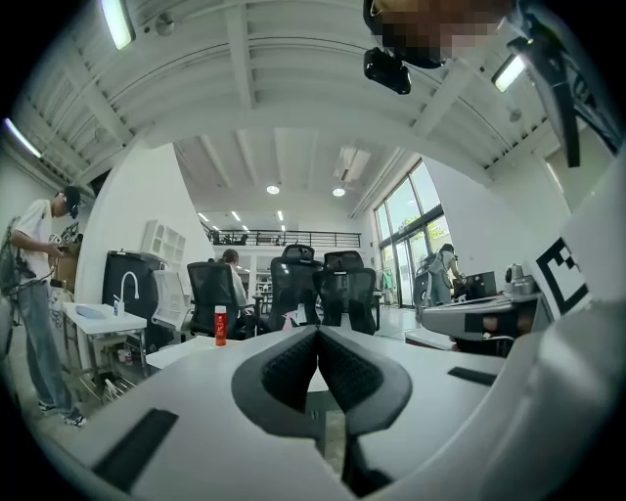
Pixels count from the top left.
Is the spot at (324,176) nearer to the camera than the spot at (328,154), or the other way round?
the spot at (328,154)
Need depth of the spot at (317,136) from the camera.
about 3.89 metres
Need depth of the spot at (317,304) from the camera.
about 1.35 metres
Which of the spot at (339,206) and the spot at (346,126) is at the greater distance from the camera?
the spot at (339,206)
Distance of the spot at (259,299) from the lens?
about 1.26 metres
